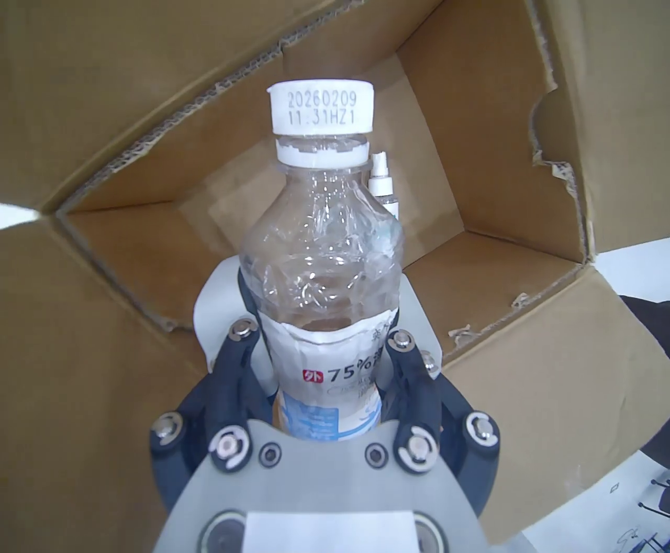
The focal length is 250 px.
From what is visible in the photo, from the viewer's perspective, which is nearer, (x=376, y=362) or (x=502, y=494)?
(x=376, y=362)

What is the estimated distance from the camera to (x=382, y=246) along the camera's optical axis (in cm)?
8.4

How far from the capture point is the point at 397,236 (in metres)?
0.09

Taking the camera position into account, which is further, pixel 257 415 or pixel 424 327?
pixel 424 327

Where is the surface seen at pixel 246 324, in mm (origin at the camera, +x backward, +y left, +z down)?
(-92, 29, 17)

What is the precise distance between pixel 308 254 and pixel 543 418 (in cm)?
19.3

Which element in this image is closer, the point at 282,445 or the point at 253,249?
the point at 282,445

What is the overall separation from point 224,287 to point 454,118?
0.712 feet

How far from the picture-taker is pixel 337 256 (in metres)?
0.08

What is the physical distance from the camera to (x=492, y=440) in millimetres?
67

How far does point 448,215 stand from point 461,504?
0.27 meters

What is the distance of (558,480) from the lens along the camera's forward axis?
14.1cm

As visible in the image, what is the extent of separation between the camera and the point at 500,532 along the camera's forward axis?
0.453 feet

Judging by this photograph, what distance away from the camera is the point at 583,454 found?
0.14m

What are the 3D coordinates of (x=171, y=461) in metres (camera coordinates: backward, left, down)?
(-0.060, 0.039, 0.046)

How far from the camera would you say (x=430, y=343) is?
95 millimetres

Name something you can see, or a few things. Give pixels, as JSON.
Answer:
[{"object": "clear plastic bottle", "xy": [320, 246]}]

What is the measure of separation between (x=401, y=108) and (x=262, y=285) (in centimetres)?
22.4
